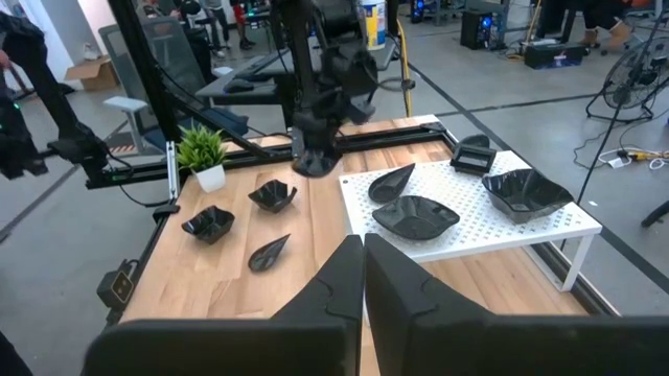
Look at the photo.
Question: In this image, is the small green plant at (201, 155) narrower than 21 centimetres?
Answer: yes

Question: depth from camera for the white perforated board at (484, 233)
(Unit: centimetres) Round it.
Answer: 45

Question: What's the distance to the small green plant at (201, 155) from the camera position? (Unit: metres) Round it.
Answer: 0.79

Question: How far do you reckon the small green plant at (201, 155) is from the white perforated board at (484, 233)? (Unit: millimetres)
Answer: 624

